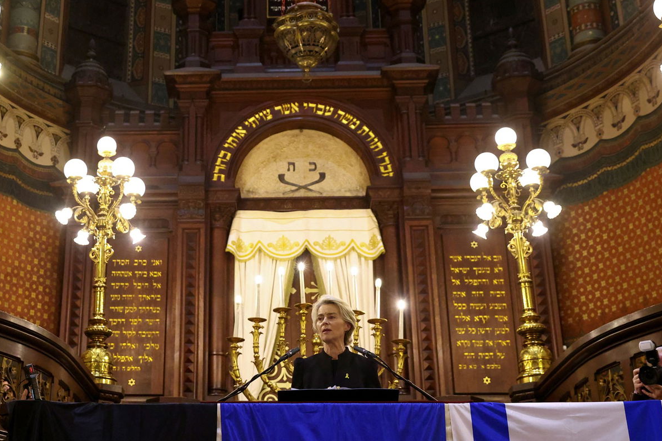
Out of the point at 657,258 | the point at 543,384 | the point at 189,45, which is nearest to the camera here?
the point at 543,384

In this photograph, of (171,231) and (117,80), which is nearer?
(171,231)

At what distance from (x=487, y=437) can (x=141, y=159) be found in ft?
29.2

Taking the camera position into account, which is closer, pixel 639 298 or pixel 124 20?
pixel 639 298

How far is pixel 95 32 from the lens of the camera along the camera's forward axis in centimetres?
1538

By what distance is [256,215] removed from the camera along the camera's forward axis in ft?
41.9

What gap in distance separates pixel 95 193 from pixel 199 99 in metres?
3.24

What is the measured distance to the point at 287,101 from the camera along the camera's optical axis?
13139 millimetres

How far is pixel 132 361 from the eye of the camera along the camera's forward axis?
39.0 ft

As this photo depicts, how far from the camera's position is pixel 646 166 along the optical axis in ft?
38.2

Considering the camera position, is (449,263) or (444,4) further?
(444,4)

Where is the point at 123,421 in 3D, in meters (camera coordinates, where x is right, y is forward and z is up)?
(-1.19, 5.11, -1.15)

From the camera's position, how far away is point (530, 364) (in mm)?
9106

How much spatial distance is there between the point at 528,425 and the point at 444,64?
443 inches

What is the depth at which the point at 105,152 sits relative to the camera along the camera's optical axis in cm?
971

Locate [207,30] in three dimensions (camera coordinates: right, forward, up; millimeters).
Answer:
(-1932, 13933, 2984)

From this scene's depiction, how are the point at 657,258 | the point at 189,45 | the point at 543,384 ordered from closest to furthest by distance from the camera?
the point at 543,384, the point at 657,258, the point at 189,45

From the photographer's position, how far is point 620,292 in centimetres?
1185

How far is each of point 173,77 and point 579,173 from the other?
5953 mm

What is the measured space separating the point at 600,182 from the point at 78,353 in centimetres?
740

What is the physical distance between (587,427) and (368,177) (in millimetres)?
8526

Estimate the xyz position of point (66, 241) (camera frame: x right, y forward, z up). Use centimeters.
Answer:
(-370, 1237, -30)

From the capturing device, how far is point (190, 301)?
1204cm
